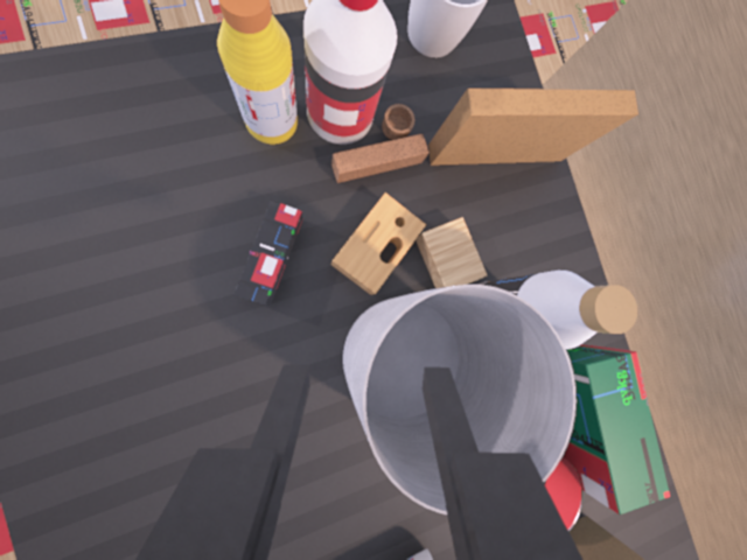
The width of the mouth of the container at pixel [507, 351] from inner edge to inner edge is 0.120 m.
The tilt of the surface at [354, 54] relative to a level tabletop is 56°.
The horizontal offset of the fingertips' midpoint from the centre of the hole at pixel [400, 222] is 0.122 m.
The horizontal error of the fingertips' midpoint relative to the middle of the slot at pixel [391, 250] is 0.095 m.
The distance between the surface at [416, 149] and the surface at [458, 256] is 0.111 m.
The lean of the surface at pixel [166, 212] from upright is 90°.
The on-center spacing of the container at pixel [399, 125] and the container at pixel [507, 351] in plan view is 0.237 m.
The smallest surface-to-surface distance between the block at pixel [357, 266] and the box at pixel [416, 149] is 0.028 m.
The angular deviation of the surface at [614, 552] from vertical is 0°.
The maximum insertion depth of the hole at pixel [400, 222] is 0.015 m.
